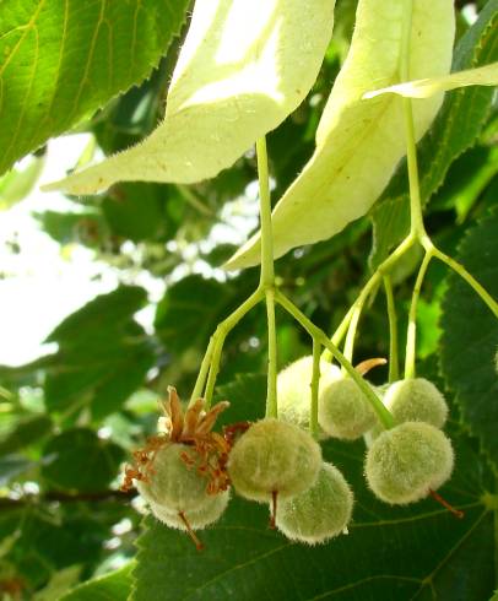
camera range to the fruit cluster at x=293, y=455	13 cm.
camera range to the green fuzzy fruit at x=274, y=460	13 cm.
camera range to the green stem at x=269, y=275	14 cm.
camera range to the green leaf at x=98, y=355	34 cm.
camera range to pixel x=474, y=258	19 cm.
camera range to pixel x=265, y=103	13 cm.
